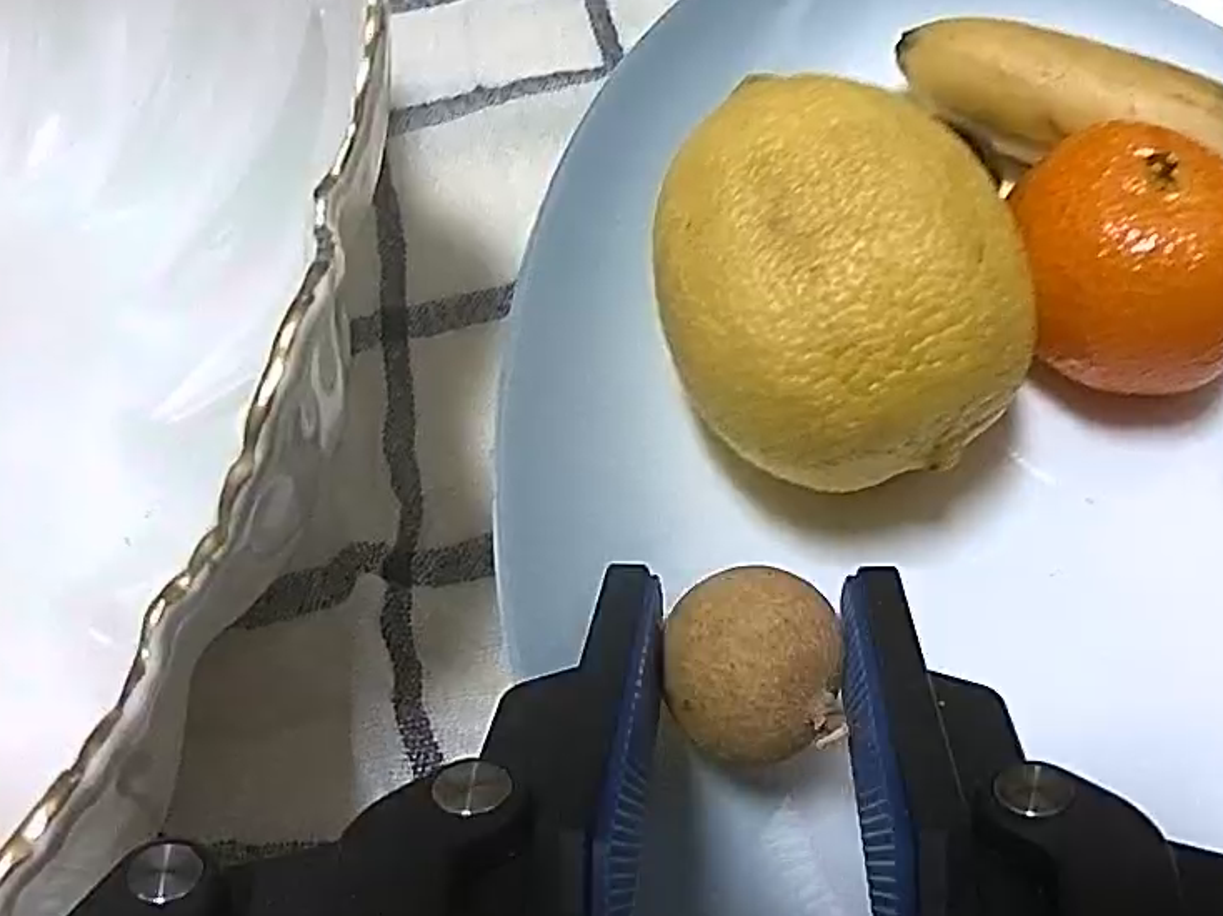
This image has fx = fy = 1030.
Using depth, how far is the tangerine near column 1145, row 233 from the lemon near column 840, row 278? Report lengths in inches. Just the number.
2.2

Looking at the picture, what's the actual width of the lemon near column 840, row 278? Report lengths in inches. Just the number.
2.0

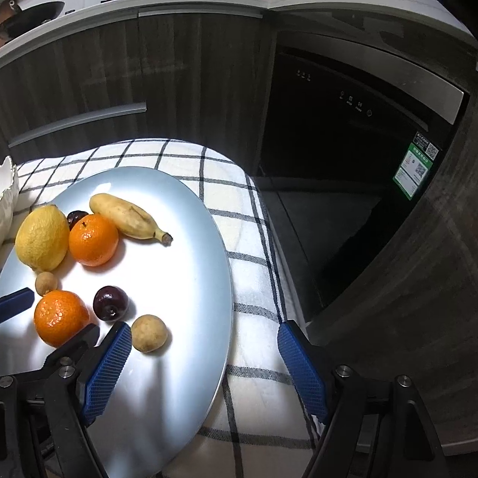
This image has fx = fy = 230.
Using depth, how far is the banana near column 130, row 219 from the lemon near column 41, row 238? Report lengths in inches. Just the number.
3.3

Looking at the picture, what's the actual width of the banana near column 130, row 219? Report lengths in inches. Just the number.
1.1

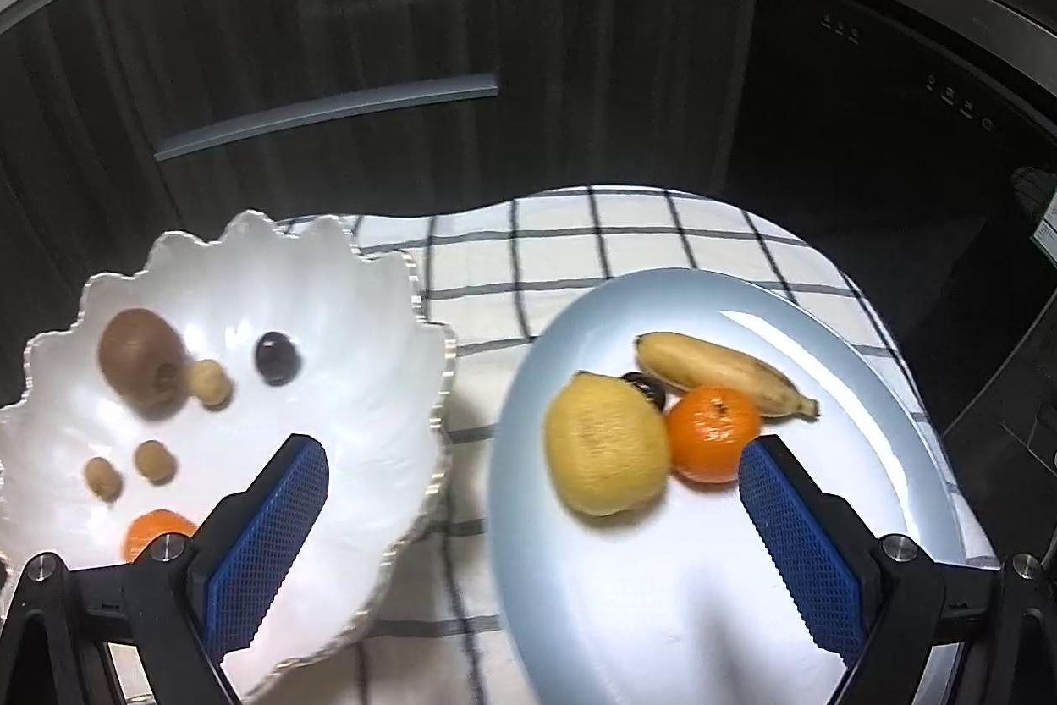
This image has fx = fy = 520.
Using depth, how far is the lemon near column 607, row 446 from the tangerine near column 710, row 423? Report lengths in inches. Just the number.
2.1

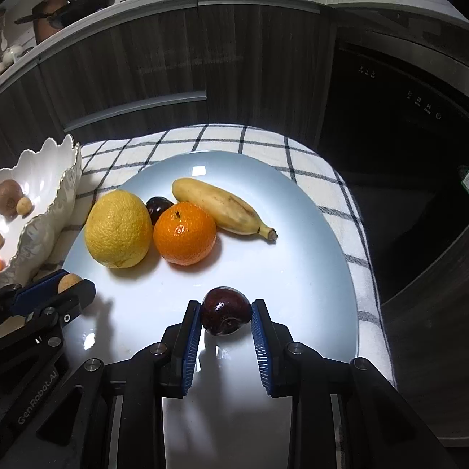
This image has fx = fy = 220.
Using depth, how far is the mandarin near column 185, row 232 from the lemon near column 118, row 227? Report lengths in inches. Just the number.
1.9

